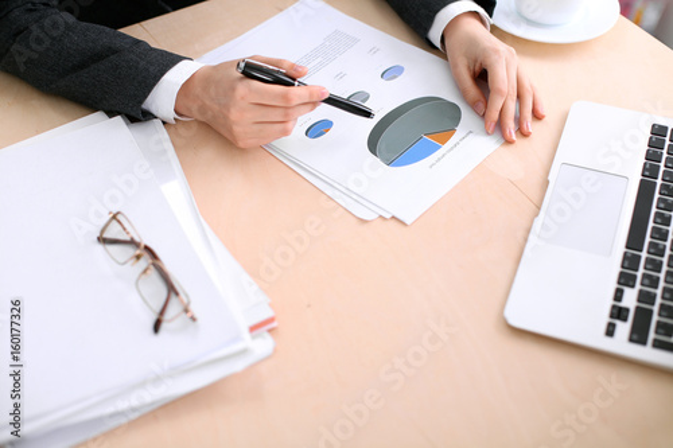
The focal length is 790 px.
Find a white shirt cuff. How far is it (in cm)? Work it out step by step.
Location: (170, 90)
Opposite edges: (155, 116), (189, 61)
Apparent size = √((189 − 155)² + (116 − 61)²) = 65 px
Actual size ≈ 7.1 cm
Depth = focal length × actual size ÷ apparent size = 790 × 7.1 ÷ 65 = 86.3 cm
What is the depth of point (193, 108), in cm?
85.8
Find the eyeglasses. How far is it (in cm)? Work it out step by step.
Location: (150, 275)
Opposite edges: (108, 219), (193, 320)
Apparent size = √((193 − 108)² + (320 − 219)²) = 132 px
Actual size ≈ 12.0 cm
Depth = focal length × actual size ÷ apparent size = 790 × 12.0 ÷ 132 = 71.8 cm
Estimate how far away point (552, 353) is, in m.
0.698
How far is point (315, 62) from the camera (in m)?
0.923
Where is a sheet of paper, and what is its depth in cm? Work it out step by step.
Location: (199, 228)
Opposite edges: (137, 123), (261, 327)
Apparent size = √((261 − 137)² + (327 − 123)²) = 239 px
Actual size ≈ 23.0 cm
Depth = focal length × actual size ÷ apparent size = 790 × 23.0 ÷ 239 = 76.0 cm
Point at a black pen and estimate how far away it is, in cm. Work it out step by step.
Location: (292, 82)
Opposite edges: (238, 62), (373, 115)
Apparent size = √((373 − 238)² + (115 − 62)²) = 145 px
Actual size ≈ 15.2 cm
Depth = focal length × actual size ÷ apparent size = 790 × 15.2 ÷ 145 = 82.8 cm
